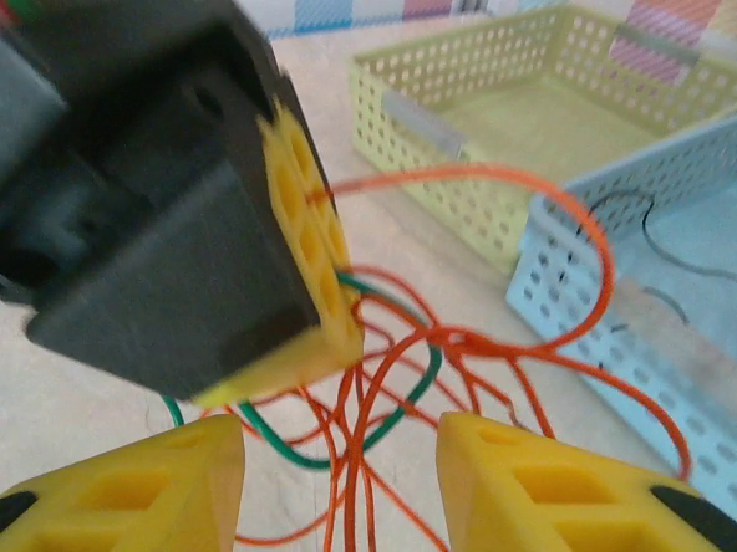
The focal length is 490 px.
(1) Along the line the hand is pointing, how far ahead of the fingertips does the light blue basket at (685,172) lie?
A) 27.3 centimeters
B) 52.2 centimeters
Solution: A
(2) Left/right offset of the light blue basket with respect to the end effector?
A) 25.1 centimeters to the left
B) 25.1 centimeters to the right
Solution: B
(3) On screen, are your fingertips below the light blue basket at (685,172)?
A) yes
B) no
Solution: A
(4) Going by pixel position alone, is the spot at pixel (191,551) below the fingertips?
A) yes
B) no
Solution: A
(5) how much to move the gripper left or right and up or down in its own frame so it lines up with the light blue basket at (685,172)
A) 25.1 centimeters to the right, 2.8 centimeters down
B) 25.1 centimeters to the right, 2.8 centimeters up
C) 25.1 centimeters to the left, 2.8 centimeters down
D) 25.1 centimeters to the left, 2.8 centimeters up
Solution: A
